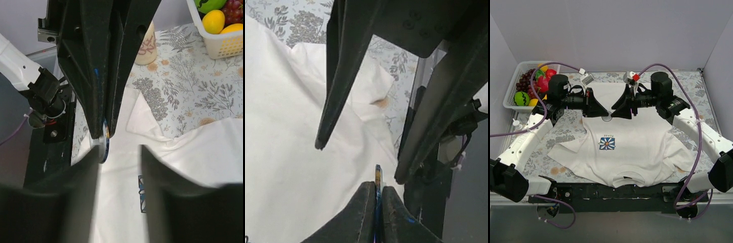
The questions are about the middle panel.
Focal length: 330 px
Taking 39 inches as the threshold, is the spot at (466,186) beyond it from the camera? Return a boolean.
False
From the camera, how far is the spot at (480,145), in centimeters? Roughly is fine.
73
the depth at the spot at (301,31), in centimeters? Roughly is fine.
58
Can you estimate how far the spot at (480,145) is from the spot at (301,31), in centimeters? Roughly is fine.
45
